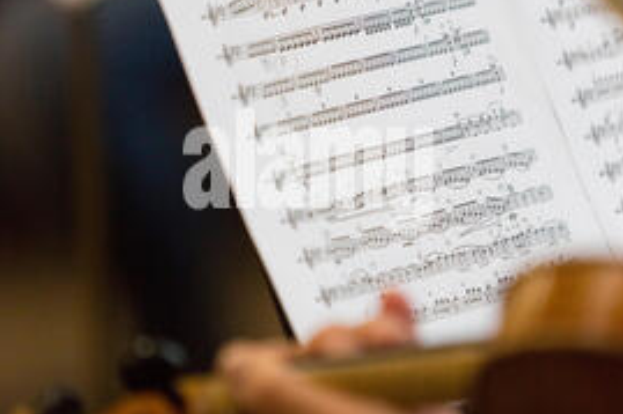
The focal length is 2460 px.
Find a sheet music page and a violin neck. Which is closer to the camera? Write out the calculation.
Sheet music page: pixel (346, 42), depth ≈ 106.1 cm
Violin neck: pixel (353, 380), depth ≈ 95.9 cm
Depths: 95.9 < 106.1
Closer to the camera: violin neck
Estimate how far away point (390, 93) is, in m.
1.061
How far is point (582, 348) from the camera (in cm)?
93.1
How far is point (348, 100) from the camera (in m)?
1.052
